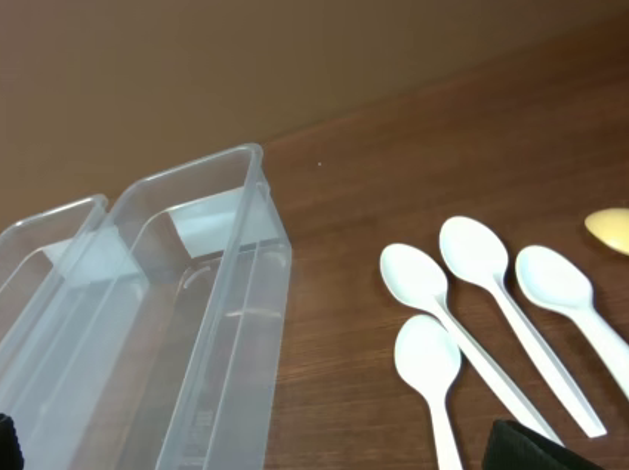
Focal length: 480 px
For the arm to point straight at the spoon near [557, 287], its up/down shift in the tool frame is 57 millimetres down.
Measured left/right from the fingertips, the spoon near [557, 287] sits 178 millimetres right.
